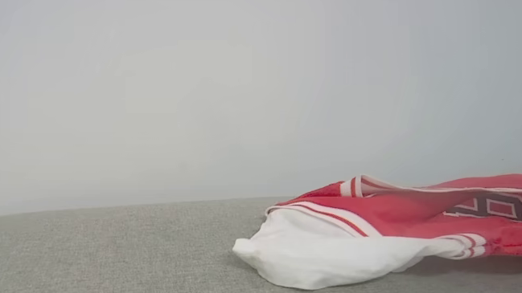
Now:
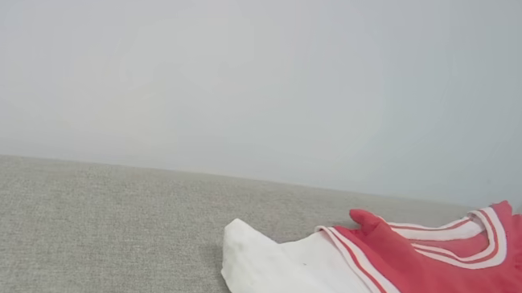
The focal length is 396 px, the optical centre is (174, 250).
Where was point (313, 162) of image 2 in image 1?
[350, 168]
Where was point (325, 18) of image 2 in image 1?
[338, 33]
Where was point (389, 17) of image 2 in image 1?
[403, 19]
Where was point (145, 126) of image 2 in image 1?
[182, 161]
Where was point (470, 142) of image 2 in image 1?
[513, 122]
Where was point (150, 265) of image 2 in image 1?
out of view
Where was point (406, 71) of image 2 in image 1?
[430, 65]
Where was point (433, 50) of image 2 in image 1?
[455, 40]
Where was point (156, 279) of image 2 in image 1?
out of view
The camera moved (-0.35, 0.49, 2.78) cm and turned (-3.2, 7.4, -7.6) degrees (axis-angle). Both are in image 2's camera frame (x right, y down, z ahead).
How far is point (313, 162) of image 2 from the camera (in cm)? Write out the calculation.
In image 1: (350, 168)
Lens distortion: small
Corrected for the turn = (350, 168) rotated by (3.2, -7.4, 7.6) degrees = (304, 169)
Disparity in x = 304 - 313 = -9 px, too small to triangulate
Estimated depth ~ 57.6 cm
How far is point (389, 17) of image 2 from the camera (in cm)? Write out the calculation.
In image 1: (403, 19)
Lens distortion: too large to triangulate
Estimated depth ~ 46.0 cm
